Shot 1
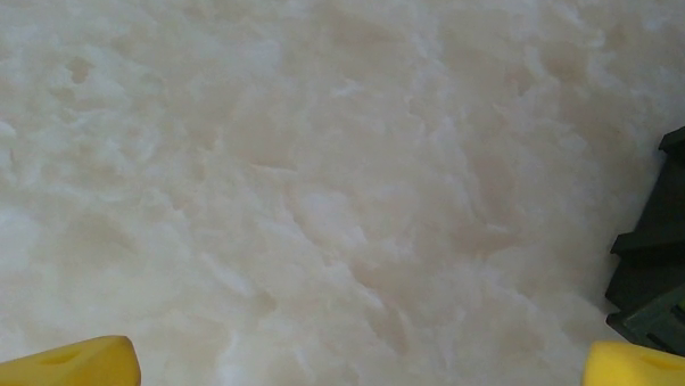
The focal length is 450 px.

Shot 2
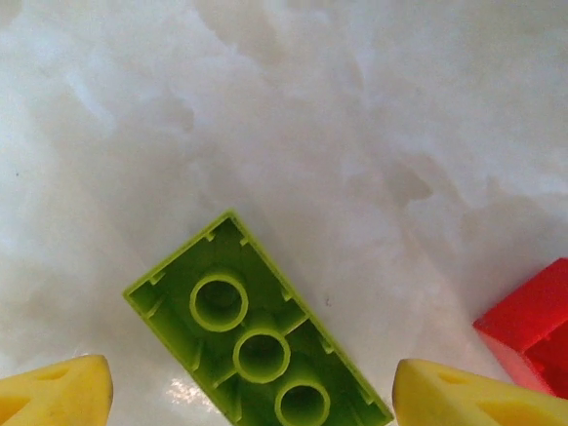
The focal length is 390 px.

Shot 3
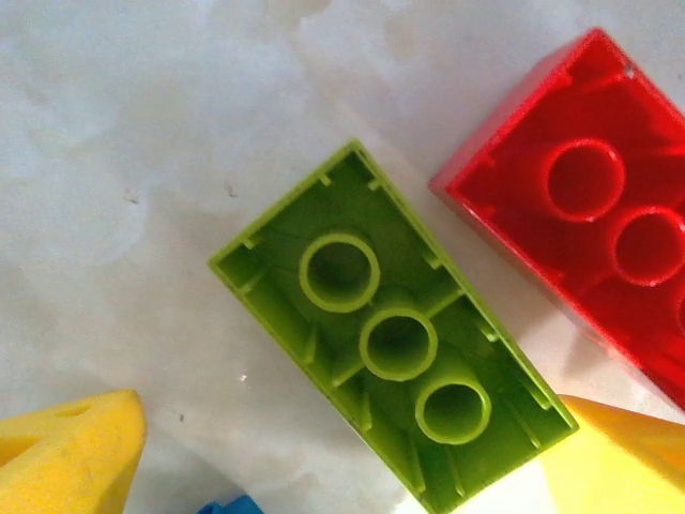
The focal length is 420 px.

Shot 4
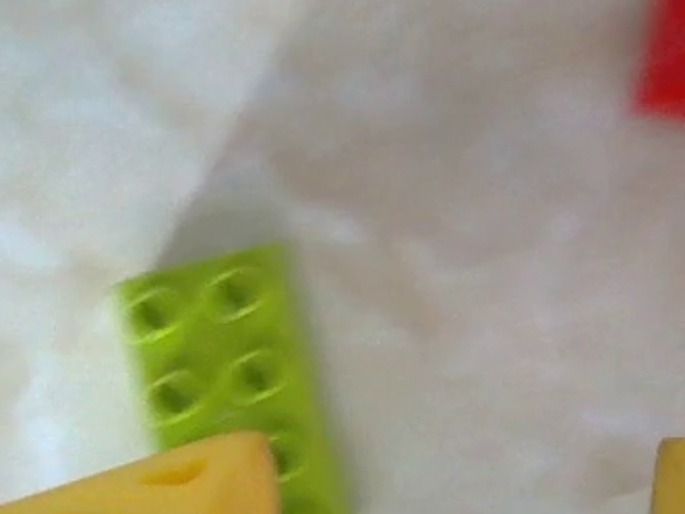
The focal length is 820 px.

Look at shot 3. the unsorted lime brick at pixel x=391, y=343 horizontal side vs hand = right
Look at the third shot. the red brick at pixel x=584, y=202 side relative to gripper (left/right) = right
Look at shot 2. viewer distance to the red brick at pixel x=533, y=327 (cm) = 9.3
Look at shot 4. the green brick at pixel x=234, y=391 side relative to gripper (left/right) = left
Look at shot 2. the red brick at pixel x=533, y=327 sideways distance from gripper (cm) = right 6.8
